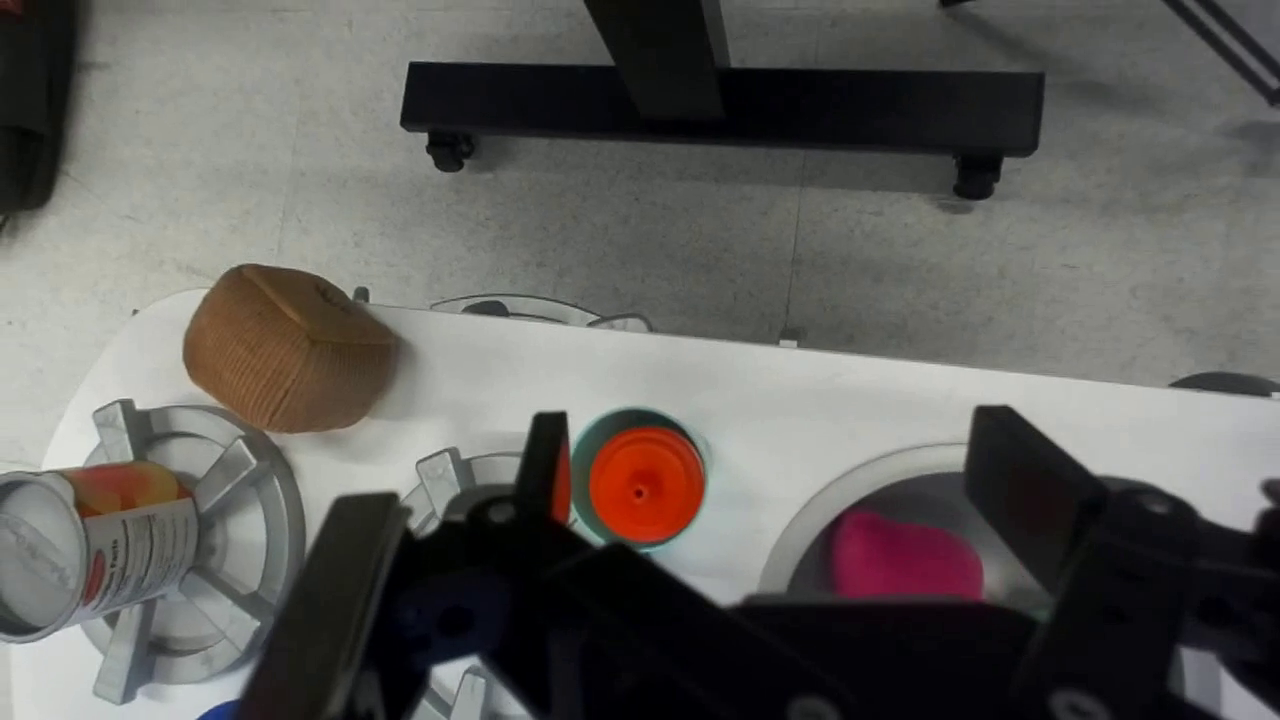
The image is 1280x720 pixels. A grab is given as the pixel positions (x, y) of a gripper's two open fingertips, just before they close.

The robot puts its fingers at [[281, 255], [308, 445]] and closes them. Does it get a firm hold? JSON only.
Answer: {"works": true}

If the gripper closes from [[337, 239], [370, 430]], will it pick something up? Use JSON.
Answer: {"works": false, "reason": "slips"}

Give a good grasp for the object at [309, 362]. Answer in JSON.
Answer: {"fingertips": [[228, 427], [344, 270]]}

